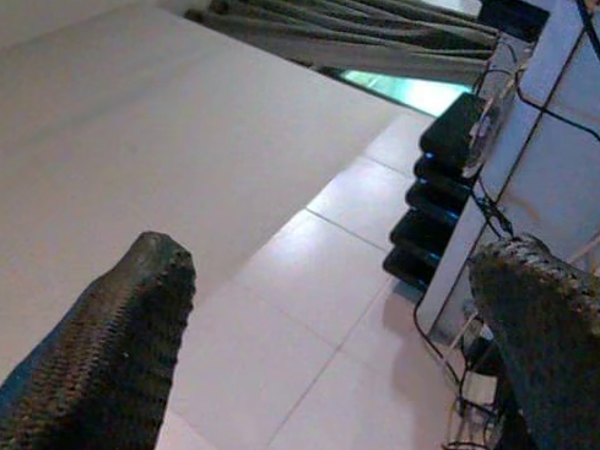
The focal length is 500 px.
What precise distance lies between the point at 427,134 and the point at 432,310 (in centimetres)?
38.5

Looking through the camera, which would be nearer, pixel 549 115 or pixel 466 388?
pixel 549 115

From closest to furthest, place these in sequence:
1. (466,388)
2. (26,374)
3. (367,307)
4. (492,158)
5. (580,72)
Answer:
(26,374) → (580,72) → (492,158) → (466,388) → (367,307)

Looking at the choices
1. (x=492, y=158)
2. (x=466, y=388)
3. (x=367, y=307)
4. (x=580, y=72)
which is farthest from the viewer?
(x=367, y=307)

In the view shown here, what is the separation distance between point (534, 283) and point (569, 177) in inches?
25.93

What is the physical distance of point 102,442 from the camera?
6.5 cm

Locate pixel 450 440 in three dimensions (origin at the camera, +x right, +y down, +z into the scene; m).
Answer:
(0.272, 0.390, 0.886)

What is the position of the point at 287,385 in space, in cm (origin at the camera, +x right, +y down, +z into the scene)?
(-2.6, 31.7, 97.4)

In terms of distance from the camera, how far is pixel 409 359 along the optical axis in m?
1.032

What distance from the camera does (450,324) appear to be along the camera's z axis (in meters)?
1.030

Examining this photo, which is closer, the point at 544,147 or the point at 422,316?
the point at 544,147

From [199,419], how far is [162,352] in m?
0.911

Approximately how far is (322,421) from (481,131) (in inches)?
23.65

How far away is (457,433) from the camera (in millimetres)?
892

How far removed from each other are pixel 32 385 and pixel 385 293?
1.131 m

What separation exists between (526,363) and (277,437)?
2.949ft

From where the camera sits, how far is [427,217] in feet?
3.382

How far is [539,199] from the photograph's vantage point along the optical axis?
27.90 inches

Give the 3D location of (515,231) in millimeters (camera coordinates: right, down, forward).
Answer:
(339, 9, 767)

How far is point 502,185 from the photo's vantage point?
734 mm

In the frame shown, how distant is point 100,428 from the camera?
0.064m

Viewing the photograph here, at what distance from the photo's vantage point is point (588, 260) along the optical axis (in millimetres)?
686

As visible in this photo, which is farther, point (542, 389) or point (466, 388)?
point (466, 388)
